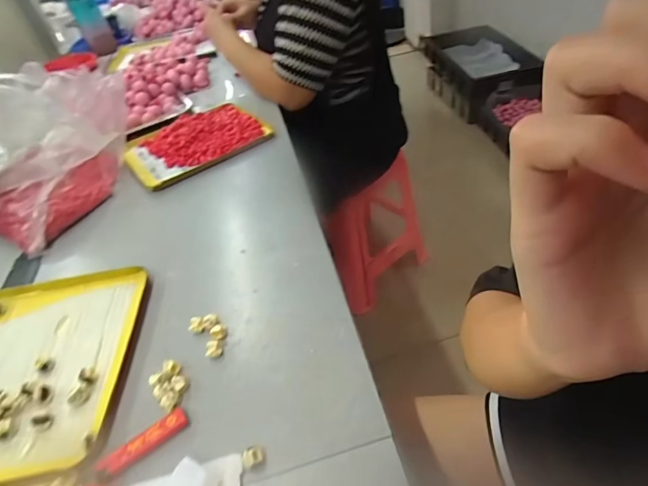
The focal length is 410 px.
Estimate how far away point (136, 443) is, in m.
0.35
